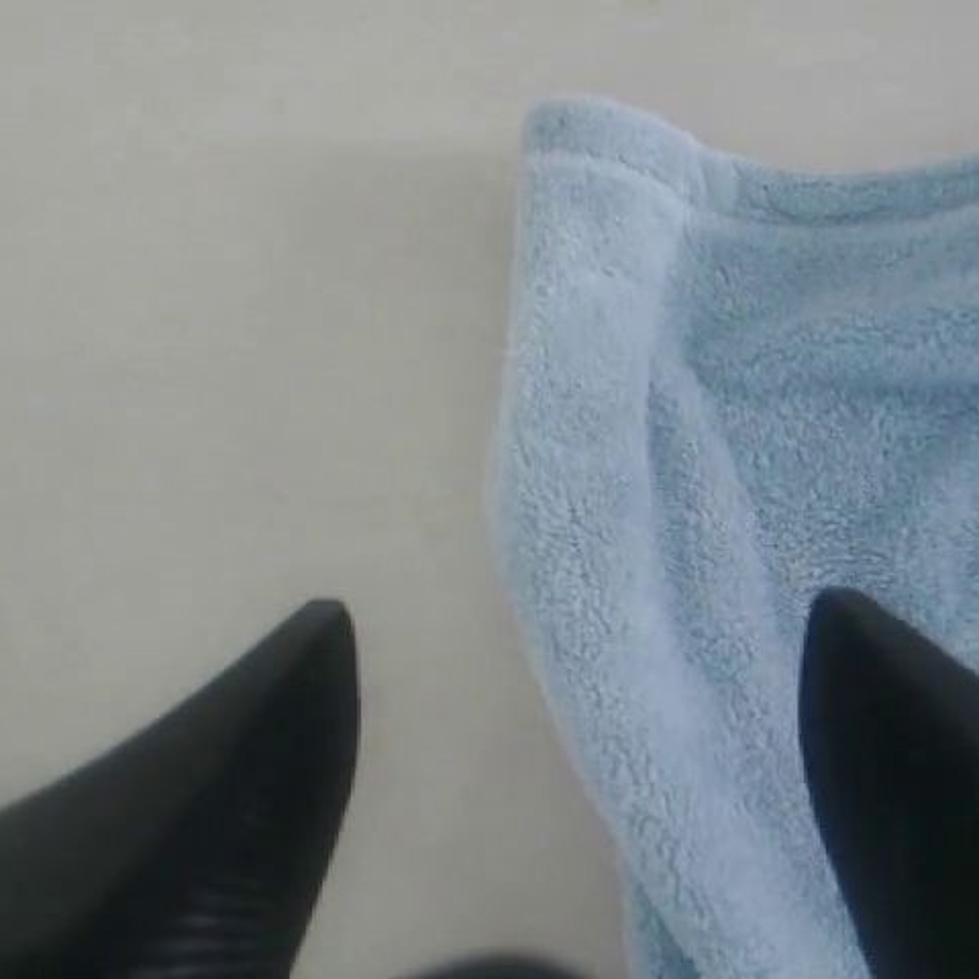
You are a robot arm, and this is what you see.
TCP to the towel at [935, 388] along tool axis: 18.7 cm
the towel left-right relation to gripper: right
